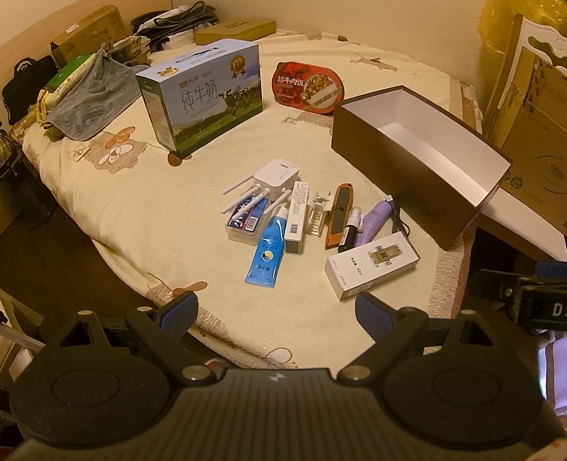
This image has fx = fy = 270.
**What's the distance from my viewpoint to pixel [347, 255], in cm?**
40.3 centimeters

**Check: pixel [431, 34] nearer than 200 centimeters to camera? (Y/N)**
Y

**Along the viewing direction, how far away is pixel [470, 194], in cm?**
52.2 centimeters

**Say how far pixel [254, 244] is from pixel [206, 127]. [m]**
0.328 meters

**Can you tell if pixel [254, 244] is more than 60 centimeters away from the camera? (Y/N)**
N

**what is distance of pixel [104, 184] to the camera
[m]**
0.563 meters

